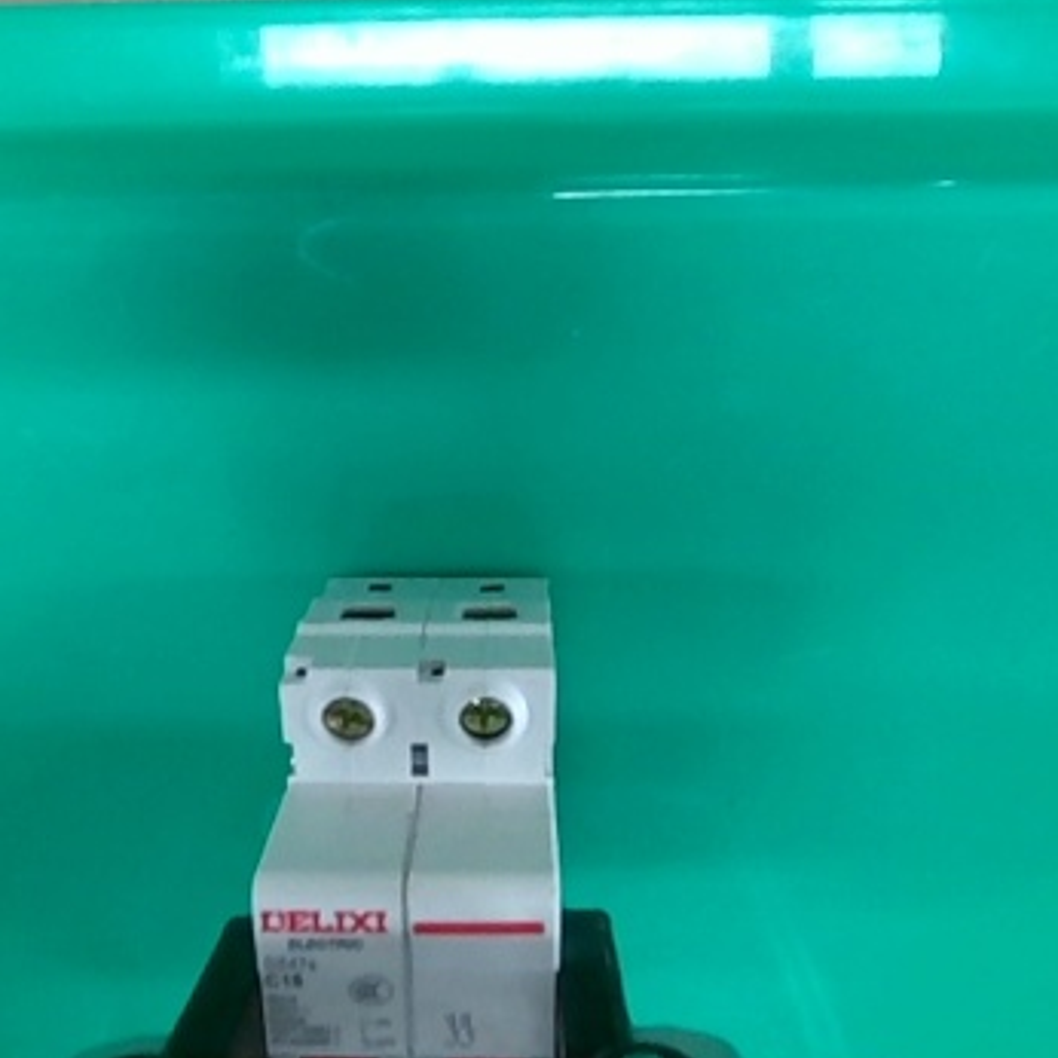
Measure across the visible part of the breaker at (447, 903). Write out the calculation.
Real span ≈ 3.5 cm
Opposite edges: (255, 903), (558, 903)
Apparent span = 558 − 255 = 303 px
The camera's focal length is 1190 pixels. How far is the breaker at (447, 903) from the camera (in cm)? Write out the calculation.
Depth = focal length × real span ÷ apparent span = 1190 × 3.5 ÷ 303 = 13.7 cm
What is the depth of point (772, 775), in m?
0.21
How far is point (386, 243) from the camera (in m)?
0.18
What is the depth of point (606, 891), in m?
0.22
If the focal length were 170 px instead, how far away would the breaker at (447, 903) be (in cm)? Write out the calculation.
Depth = focal length × real span ÷ apparent span = 170 × 3.5 ÷ 303 = 2.0 cm
